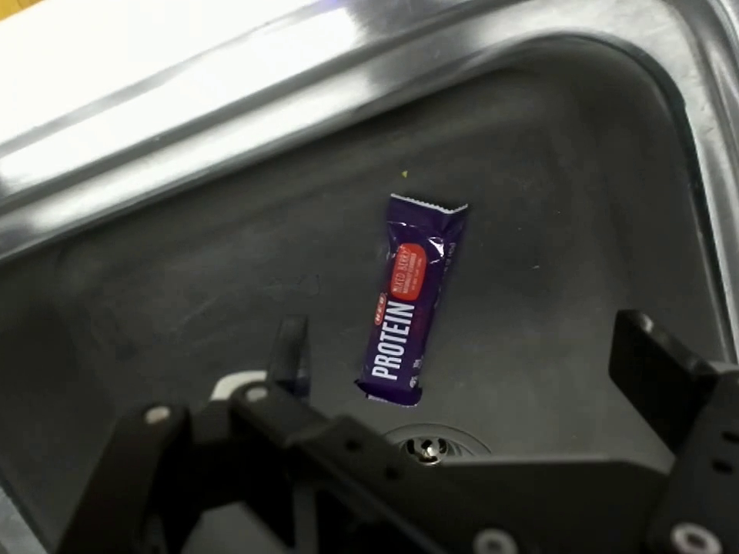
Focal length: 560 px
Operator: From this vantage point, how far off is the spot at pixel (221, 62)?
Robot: Judging by eye, the spot at pixel (221, 62) is 20.5cm from the camera.
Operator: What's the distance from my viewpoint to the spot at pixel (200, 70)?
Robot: The spot at pixel (200, 70) is at a depth of 20.7cm.
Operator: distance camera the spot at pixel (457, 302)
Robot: The camera is separated from the spot at pixel (457, 302) by 37.0cm.
